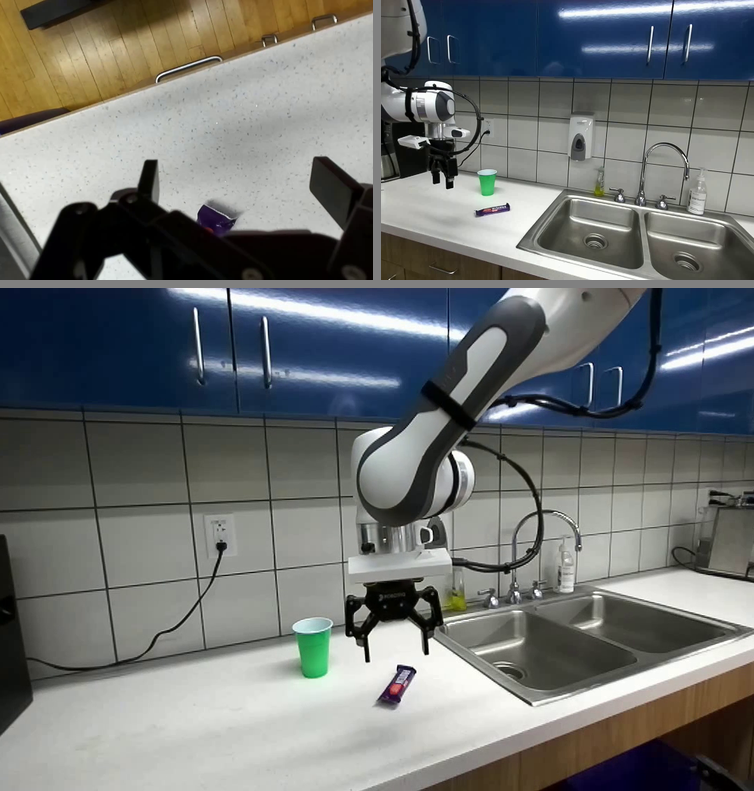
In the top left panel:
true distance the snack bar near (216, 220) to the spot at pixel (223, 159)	7.7 centimetres
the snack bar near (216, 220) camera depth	34.8 centimetres
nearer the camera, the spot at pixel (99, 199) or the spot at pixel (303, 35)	the spot at pixel (303, 35)
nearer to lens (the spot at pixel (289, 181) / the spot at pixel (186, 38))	the spot at pixel (289, 181)
